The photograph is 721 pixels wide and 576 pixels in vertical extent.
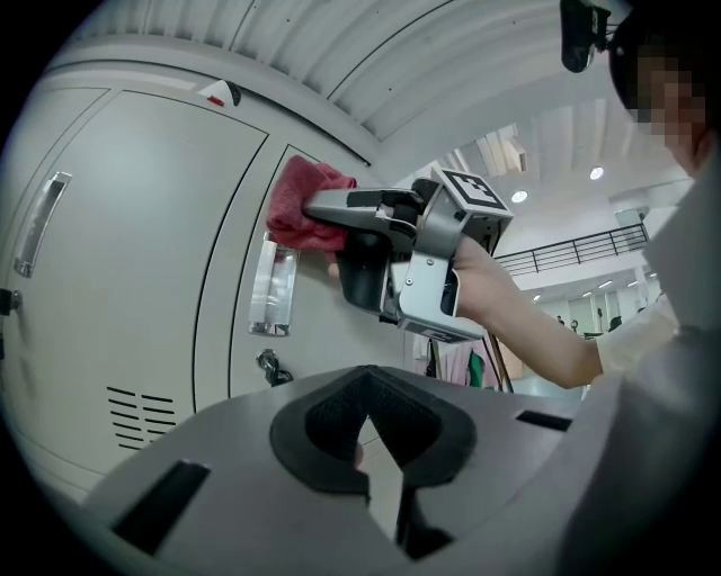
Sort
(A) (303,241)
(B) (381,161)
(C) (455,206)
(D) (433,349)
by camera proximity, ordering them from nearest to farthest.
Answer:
1. (C) (455,206)
2. (A) (303,241)
3. (D) (433,349)
4. (B) (381,161)

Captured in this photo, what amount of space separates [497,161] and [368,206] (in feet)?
15.49

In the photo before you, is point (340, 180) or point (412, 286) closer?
point (412, 286)

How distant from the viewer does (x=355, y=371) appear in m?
0.10

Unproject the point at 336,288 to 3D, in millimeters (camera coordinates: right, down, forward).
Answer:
(-33, 4, 216)

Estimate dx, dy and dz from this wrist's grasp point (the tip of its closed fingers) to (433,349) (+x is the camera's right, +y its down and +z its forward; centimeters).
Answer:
(35.1, 27.0, 68.2)

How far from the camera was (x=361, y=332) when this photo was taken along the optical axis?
0.760 feet

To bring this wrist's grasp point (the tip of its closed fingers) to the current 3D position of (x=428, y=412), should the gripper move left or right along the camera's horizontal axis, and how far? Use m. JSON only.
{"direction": "right", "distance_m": 0.021}

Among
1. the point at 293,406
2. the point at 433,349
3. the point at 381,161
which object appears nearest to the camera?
the point at 293,406

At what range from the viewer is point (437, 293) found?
0.353 ft

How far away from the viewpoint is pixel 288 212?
135 mm

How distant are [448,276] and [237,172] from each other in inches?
9.33

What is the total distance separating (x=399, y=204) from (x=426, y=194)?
0.079 feet

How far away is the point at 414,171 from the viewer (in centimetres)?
105.0

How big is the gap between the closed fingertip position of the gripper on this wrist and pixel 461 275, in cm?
9.4

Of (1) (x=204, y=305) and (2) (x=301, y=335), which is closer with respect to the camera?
(1) (x=204, y=305)

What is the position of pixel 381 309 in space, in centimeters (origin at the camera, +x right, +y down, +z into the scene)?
(1.8, 2.3, 15.8)

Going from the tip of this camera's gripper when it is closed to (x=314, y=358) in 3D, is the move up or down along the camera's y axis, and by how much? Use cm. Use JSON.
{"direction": "down", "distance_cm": 2.9}

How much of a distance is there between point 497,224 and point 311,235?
17.4 cm

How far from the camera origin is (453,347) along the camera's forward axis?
2.640 ft

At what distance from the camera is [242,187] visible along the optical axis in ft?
0.48

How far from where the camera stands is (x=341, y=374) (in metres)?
0.09

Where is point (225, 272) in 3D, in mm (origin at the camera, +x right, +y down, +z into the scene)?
(-125, -12, 132)

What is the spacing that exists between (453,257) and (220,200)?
22.1 centimetres

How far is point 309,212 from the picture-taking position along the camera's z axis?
0.14 metres

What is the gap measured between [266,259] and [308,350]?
4.23 inches

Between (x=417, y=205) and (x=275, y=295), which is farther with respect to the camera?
(x=275, y=295)
